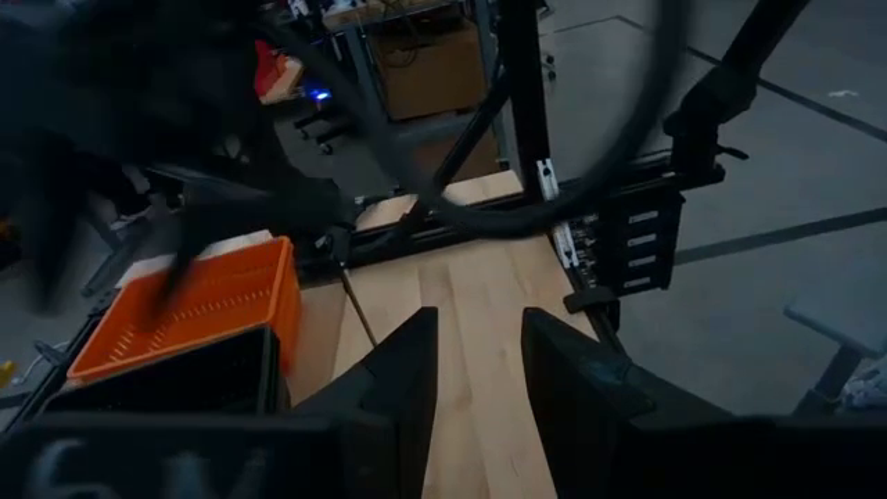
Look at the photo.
Operator: Tapping the black basket at 219,379 on its left edge sends it which way, toward the centre or away from the centre of the image?
Robot: toward the centre
Operator: The black basket at 219,379 gets reached by a sideways scan starting at the image centre if the scan goes which way, right or left?
Robot: left
Operator: Drag the orange basket at 239,295 horizontally toward the nearest side edge of the frame. Which of its sides is at the front, right or left?
Robot: left
